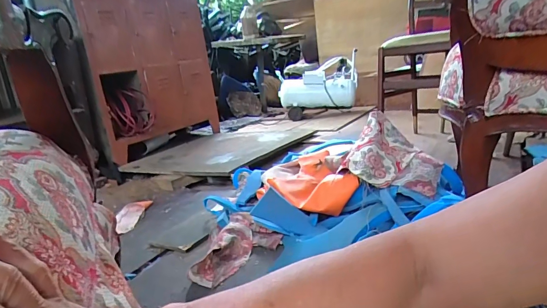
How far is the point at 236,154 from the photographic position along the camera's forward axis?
195.6 cm

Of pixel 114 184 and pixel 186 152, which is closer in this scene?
pixel 114 184

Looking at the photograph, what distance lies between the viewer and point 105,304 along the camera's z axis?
14.51 inches

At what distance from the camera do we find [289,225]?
1.001 metres

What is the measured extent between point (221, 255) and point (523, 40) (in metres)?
0.826

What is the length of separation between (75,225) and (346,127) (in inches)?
86.49

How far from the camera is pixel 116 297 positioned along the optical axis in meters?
0.399

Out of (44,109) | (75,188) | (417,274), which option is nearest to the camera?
(417,274)

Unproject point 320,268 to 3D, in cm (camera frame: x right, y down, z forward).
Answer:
(3.8, 9.4, 29.9)

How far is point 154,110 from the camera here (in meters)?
2.463

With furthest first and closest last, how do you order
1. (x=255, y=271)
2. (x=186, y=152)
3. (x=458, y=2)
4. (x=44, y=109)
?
(x=186, y=152), (x=255, y=271), (x=458, y=2), (x=44, y=109)

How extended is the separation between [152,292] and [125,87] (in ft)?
5.693

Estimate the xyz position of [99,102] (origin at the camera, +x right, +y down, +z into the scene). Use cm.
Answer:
(-102.9, -30.3, 214.3)

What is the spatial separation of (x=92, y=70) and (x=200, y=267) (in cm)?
165.1

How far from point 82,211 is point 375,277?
329mm

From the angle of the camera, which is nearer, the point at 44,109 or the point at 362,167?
the point at 44,109

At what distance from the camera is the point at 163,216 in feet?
4.615

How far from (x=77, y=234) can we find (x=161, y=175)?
1.561 meters

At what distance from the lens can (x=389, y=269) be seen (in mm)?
292

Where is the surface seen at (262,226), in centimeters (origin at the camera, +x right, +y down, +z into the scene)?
(-3.2, 21.2, 106.4)

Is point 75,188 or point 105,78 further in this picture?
point 105,78

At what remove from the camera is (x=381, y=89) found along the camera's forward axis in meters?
1.671

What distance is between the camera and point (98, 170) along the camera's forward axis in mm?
2157
